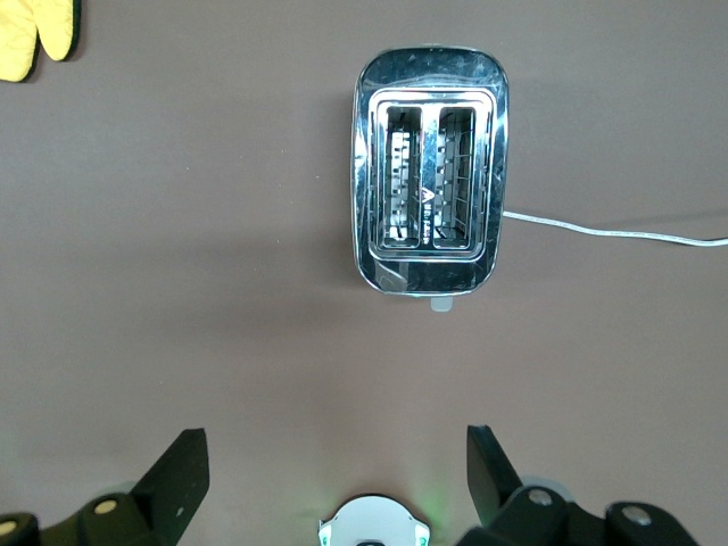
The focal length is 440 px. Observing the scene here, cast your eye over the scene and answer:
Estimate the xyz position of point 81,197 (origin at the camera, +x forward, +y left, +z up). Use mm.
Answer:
(643, 421, 114)

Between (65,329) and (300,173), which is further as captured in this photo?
(65,329)

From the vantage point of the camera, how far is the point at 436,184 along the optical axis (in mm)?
441

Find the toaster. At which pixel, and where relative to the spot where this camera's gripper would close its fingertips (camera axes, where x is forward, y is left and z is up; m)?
[430,170], offset (0.270, -0.074, 0.163)

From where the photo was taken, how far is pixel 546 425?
0.69 metres

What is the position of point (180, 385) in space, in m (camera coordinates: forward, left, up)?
(0.706, 0.300, -0.178)

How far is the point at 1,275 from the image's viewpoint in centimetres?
67.7

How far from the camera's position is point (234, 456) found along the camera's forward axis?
733 mm

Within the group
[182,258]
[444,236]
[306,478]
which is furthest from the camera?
[306,478]

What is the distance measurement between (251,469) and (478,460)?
2.292 ft

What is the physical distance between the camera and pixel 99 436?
73.6 cm

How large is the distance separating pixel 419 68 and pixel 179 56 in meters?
0.37

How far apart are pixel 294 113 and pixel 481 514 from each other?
57.0 cm

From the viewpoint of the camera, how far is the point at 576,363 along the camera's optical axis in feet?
2.19

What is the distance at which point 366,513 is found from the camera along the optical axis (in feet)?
2.34

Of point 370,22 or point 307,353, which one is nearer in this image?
point 370,22

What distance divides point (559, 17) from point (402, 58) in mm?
289

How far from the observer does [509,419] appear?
0.69 m
